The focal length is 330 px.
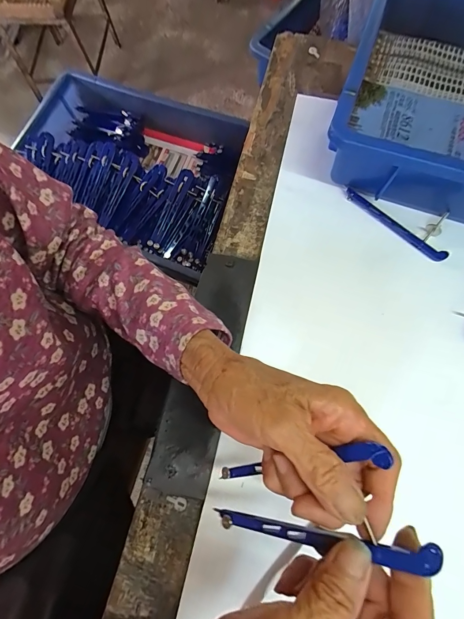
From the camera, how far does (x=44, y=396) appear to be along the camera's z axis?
0.821 ft

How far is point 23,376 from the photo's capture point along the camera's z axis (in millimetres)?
215

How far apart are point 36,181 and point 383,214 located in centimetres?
32.0

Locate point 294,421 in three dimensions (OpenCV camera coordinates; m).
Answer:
(0.030, 0.054, 0.159)

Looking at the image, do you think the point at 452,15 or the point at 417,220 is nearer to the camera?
the point at 417,220

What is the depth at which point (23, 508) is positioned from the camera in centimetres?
23.4

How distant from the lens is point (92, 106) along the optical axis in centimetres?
62.5

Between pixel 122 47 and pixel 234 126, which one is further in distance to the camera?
pixel 122 47

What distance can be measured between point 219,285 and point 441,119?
1.060ft

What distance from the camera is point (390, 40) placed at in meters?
0.429

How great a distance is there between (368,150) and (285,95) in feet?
0.624

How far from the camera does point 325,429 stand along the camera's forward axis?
0.566 ft

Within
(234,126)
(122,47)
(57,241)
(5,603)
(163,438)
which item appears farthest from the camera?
(122,47)

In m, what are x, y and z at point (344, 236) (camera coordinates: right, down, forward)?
(0.122, -0.079, 0.357)

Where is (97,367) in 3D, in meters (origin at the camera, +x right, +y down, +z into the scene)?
(-0.128, 0.055, 0.314)

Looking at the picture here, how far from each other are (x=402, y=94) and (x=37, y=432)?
0.525 m

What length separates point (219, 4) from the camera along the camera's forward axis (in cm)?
205.8

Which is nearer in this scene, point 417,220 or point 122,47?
point 417,220

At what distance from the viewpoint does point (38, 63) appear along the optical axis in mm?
1519

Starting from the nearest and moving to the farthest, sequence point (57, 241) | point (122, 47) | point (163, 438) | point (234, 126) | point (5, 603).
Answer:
point (57, 241), point (163, 438), point (5, 603), point (234, 126), point (122, 47)

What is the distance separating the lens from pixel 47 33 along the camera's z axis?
1492 mm

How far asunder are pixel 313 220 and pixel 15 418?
330 millimetres

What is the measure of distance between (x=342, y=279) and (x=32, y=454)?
339 mm
